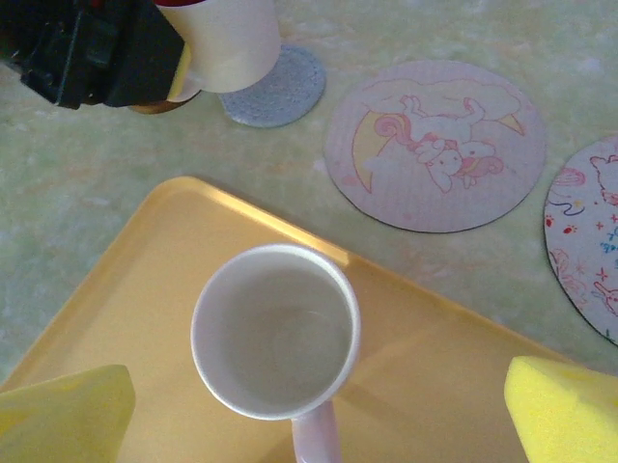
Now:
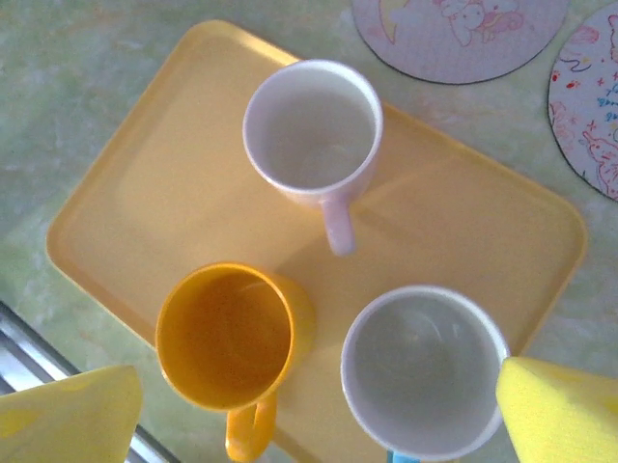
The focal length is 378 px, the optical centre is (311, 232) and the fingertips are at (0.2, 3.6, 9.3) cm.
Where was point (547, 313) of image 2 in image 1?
out of view
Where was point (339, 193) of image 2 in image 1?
[314, 411]
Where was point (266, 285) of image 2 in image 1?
out of view
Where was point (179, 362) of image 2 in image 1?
out of view
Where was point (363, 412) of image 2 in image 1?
out of view
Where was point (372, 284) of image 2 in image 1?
out of view
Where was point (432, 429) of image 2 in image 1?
out of view
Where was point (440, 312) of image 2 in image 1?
out of view
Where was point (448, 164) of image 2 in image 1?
[445, 328]
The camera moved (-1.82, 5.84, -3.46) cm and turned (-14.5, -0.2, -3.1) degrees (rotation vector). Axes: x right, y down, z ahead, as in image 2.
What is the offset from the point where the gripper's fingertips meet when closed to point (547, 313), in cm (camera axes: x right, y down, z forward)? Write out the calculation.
Same point in image 1: out of view, so can't triangulate
Estimated depth: about 26.2 cm
Right of the camera: about 16.6 cm
Down from the camera: about 5.7 cm
Offset = (right, down, depth) - fingertips = (16.6, 5.7, 26.2) - (0.2, 3.6, 9.3) = (16.4, 2.1, 16.9) cm
Would closing now pinch that exact spot? no
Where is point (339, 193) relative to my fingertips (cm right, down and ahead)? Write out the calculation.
Same point in image 1: (314, 411)
Lens distortion: small
Without the rotation = (314, 411) rotated by (14.5, 0.2, 3.1) degrees = (309, 304)
Shift in y = 304 - 193 = 111 px
Pixels from centre = 304 - 232 = 72 px
Depth = (focal length * move down - pixels from centre * move ahead) / shift = (378 * 5.84 - 72 * (-3.46)) / 111 = (2207.52 - (-249.12)) / 111 = 2456.64 / 111 = 22.1 cm
Right of the camera = (x - centre x) * depth / focal length = (339 - 311) * 22.1 / 378 = 1.6 cm
Down from the camera = (y - centre y) * depth / focal length = (193 - 232) * 22.1 / 378 = -2.3 cm
Offset = (right, down, depth) - fingertips = (1.6, -2.3, 22.1) - (0.2, 3.6, 9.3) = (1.4, -5.9, 12.8) cm
Would closing now pinch that exact spot? no
